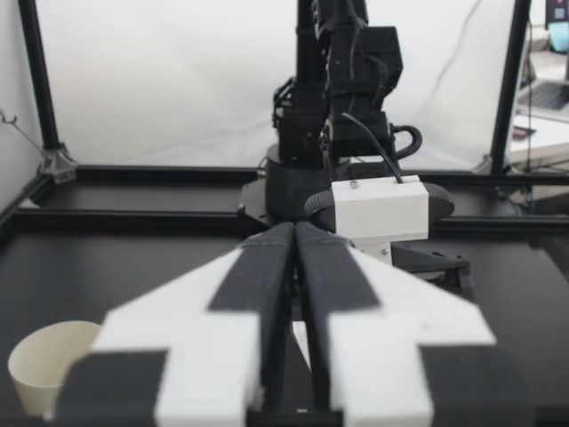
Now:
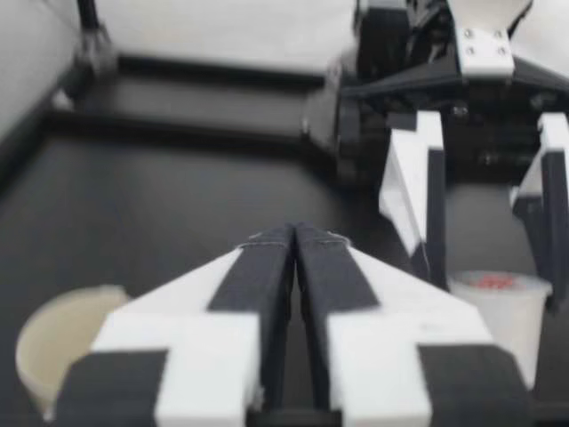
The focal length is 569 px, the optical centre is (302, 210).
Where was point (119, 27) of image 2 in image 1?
[76, 145]
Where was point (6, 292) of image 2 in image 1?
out of view
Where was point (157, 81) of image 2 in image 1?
[111, 186]
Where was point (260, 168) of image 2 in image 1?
[203, 244]
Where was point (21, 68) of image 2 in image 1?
out of view
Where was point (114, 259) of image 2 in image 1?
[80, 319]
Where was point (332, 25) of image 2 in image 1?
[256, 132]
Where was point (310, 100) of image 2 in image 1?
[242, 190]
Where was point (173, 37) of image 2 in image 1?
[123, 151]
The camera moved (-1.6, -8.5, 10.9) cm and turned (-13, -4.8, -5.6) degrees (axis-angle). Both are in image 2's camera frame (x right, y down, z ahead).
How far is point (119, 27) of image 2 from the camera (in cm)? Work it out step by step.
In image 1: (76, 145)
Lens distortion: small
Corrected for the turn = (76, 145) rotated by (13, 4.8, 5.6) degrees = (132, -8)
Shift in y = -8 - 27 = -35 px
Pixels from centre = -8 - 210 = -218 px
Depth = (focal length * move down - pixels from centre * move ahead) / shift = (569 * (-8.5) - (-218) * 10.9) / (-35) = (-4836.5 - (-2376.2)) / (-35) = -2460.3 / (-35) = 70.3 cm
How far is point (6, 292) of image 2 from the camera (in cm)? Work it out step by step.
In image 1: out of view, so can't triangulate
Estimated depth: about 46.3 cm
